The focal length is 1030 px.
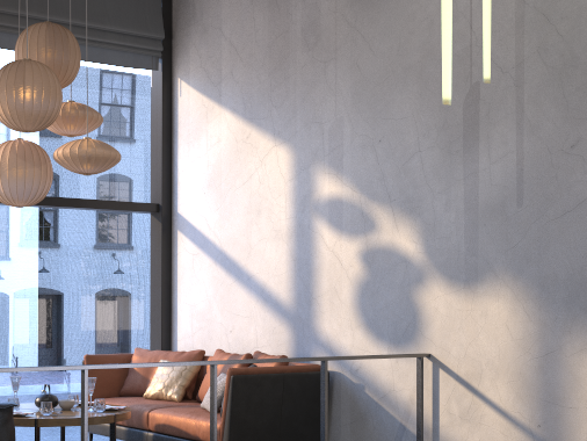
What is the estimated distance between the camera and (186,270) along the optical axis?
8.75 m

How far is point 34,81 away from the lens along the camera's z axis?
6617 mm

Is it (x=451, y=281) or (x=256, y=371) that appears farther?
(x=256, y=371)

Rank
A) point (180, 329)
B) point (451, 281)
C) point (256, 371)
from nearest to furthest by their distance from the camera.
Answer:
point (451, 281) < point (256, 371) < point (180, 329)

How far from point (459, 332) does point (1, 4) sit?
4.48m

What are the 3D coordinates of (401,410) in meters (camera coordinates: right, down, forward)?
(0.70, 1.22, 6.59)

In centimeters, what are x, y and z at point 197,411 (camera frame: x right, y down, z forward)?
(-68, 135, 718)

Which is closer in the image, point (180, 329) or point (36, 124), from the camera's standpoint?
point (36, 124)

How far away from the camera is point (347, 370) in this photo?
703 centimetres

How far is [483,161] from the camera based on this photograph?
617 cm

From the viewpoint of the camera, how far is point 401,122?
22.1 ft

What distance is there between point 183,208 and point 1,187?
2.11 metres

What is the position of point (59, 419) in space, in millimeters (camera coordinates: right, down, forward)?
(-1488, 1265, 6412)

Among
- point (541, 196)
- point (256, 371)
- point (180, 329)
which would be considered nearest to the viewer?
point (541, 196)

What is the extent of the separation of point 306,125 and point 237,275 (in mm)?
1384

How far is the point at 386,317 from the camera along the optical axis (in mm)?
6748

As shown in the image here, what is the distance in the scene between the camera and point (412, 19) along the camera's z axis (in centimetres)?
672

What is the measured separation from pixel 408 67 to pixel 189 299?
9.95ft

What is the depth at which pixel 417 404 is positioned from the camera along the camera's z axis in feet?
20.9

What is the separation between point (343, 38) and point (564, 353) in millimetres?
2786

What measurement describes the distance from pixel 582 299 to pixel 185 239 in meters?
4.08

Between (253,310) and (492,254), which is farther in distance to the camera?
(253,310)

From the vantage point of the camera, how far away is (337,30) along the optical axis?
731cm
